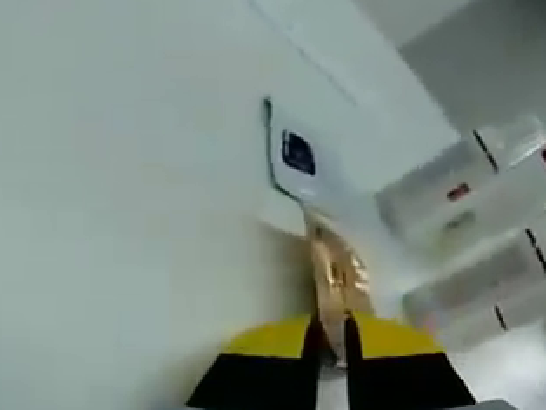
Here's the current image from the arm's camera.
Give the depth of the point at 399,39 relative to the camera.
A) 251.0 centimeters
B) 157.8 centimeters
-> A) 251.0 centimeters
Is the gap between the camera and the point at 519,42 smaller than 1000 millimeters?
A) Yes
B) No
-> B) No
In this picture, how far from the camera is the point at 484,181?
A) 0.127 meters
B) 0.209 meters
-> B) 0.209 meters
